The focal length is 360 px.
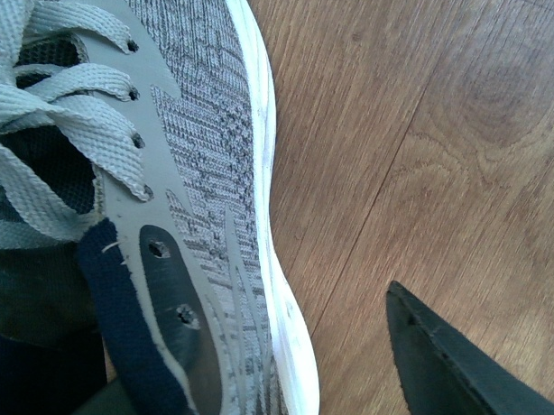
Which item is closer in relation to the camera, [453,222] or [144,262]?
[144,262]

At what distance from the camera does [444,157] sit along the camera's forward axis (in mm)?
147

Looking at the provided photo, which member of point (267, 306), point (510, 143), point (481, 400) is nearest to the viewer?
point (481, 400)

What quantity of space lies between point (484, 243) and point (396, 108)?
0.221 ft

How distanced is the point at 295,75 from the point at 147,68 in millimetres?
74

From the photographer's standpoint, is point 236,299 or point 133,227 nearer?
point 133,227

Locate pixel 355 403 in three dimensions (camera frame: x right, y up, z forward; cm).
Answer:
(3.6, -9.1, 16.4)

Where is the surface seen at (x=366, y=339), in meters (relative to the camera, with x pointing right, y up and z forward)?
(0.040, -0.059, 0.160)

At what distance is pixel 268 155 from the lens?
139mm

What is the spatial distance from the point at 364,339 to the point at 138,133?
131 millimetres

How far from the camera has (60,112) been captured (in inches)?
2.63

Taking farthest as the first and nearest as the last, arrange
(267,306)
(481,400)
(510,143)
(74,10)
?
(510,143)
(267,306)
(74,10)
(481,400)

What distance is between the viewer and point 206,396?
2.66 inches

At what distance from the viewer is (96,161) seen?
0.223 ft

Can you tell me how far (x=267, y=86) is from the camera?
0.454 feet

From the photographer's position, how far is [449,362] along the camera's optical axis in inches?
2.70

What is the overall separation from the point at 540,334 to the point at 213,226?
150 mm

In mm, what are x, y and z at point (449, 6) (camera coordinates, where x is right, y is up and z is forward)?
(68, 79, 141)

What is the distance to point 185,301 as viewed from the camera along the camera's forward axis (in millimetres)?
72

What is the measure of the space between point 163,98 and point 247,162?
0.034 meters

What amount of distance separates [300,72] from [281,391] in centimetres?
12.0

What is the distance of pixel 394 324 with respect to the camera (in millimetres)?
93

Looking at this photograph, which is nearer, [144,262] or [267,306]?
[144,262]
